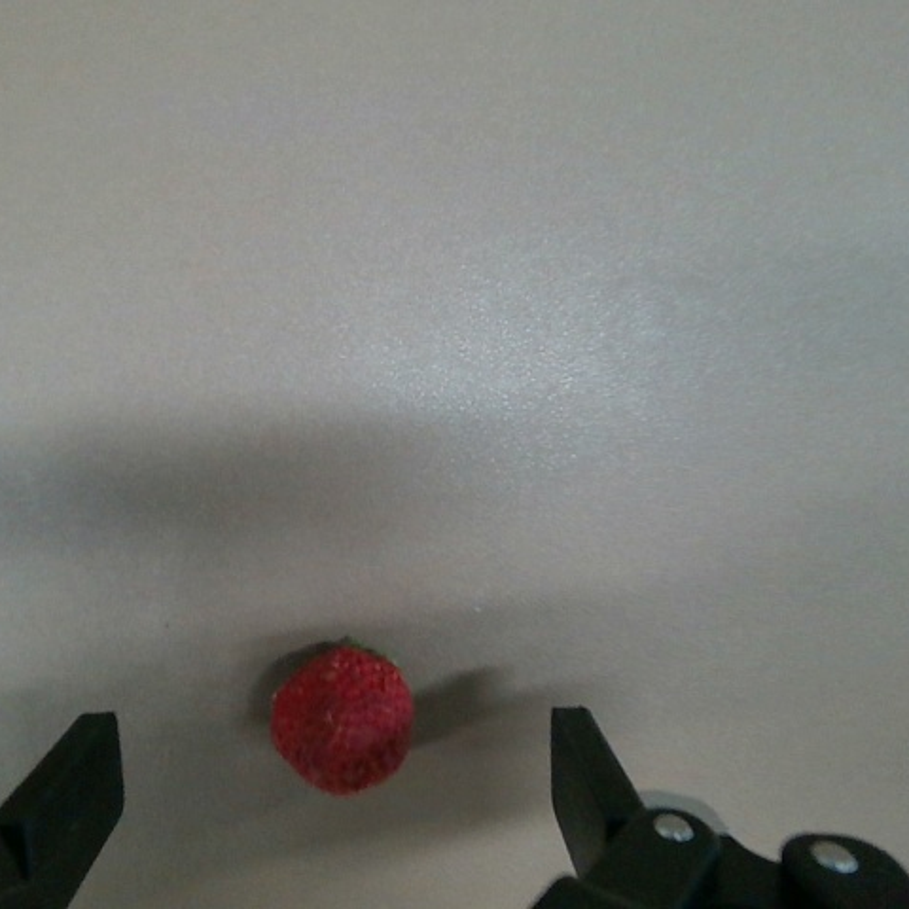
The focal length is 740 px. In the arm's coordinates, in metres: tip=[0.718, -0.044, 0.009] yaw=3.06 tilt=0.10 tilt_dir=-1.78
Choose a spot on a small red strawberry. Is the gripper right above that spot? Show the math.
Small red strawberry: pixel (345, 709)
Going straight down, the gripper lands at: (337, 724)
Error right in the image ≈ 0.002 m
Error up in the image ≈ 0.005 m
Image right, in the arm's axes = (cos(yaw), sin(yaw)) = (cos(3.06), sin(3.06)) = (-0.997, 0.082)
Image up, in the arm's axes = (-sin(yaw), cos(yaw)) = (-0.082, -0.997)
Move = error right × image right + error up × image up = 0.002 × (-0.997, 0.082) + 0.005 × (-0.082, -0.997) = (-0.002, -0.005) m
New position = tip + move = (0.718, -0.044) + (-0.002, -0.005) = (0.716, -0.049) m
Distance to move = √((-0.002)² + (-0.005)²) = 0.005 m
Lined up (within 0.02 m)? 0.005 < 0.02, so yes
